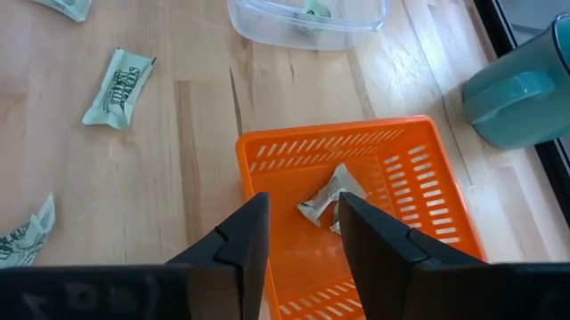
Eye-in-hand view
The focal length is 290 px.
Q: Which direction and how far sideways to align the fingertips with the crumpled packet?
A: 0.025 metres to the right
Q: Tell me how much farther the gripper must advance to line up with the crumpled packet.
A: around 0.098 metres
